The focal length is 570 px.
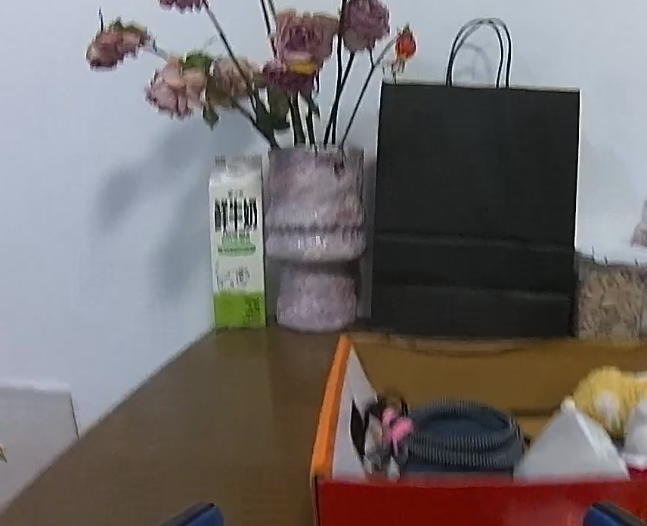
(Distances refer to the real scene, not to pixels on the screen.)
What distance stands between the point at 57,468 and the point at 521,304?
56.9 cm

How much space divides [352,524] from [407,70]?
69.4cm

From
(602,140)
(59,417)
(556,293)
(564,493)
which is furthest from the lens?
(59,417)

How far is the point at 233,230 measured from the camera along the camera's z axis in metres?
0.775

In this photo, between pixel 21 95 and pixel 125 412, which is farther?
pixel 21 95

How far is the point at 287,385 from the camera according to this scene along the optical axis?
56.7 cm

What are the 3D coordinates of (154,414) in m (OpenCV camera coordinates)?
(-0.161, 0.135, 0.498)

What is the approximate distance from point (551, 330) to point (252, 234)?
1.381ft

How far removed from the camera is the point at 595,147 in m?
0.758

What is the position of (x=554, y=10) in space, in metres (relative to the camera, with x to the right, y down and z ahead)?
(0.324, -0.393, 0.739)

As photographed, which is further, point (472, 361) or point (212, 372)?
point (212, 372)

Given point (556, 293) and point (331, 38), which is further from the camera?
point (556, 293)

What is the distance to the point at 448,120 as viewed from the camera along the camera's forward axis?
69.8 centimetres

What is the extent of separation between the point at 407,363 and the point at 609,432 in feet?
0.586

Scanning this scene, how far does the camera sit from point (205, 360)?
64.9 centimetres

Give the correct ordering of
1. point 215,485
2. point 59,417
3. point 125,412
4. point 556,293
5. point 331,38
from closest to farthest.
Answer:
point 215,485, point 125,412, point 331,38, point 556,293, point 59,417

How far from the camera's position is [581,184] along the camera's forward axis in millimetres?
770

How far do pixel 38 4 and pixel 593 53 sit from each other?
95.9cm

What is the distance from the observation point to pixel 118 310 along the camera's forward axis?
0.943 m

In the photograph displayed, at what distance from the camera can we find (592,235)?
77.7cm

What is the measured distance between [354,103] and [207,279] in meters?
0.356

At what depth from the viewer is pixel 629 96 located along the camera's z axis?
735mm

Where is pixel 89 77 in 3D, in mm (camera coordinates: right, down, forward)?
(-412, -335, 894)
